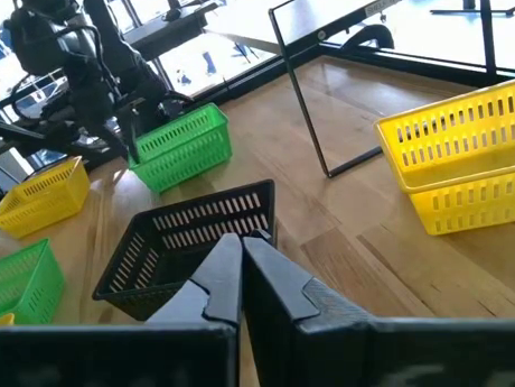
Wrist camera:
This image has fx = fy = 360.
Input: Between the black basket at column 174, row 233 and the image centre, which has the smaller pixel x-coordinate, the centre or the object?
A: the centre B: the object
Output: B
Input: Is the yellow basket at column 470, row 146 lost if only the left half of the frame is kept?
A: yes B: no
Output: A
